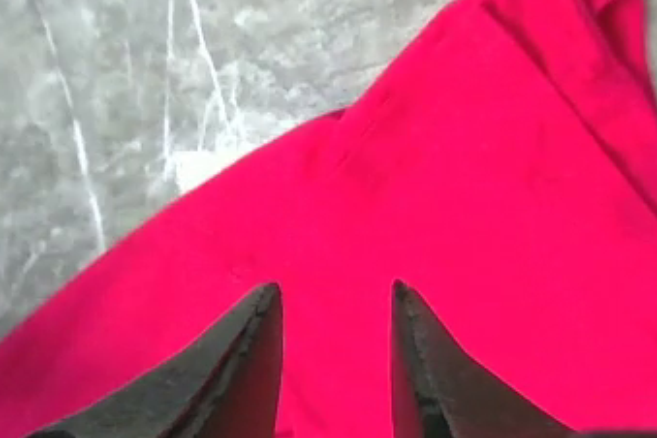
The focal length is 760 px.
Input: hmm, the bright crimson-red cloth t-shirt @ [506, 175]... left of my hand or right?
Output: For the bright crimson-red cloth t-shirt @ [506, 175], it's right.
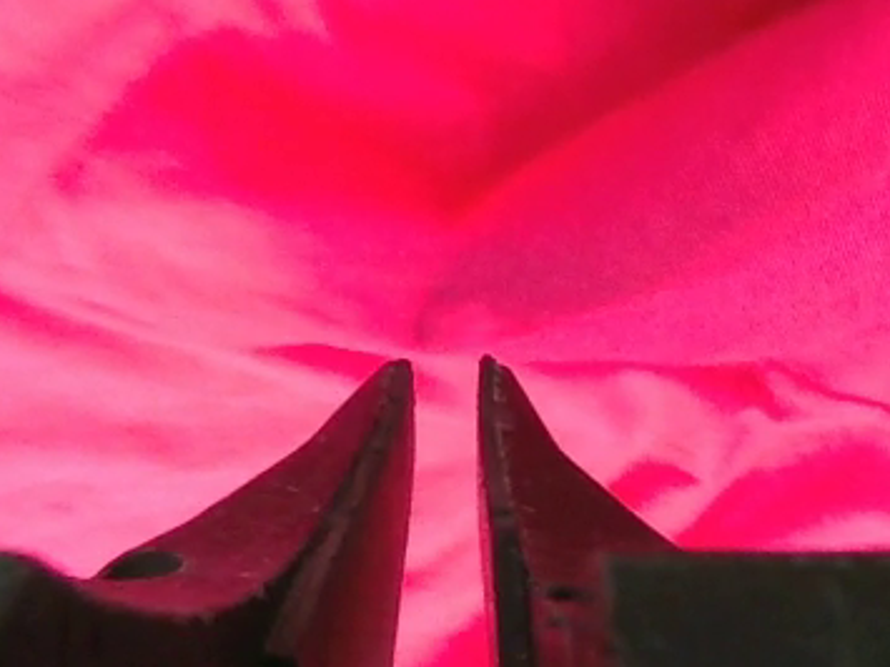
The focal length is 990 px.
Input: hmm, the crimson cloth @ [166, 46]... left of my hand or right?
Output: For the crimson cloth @ [166, 46], it's left.
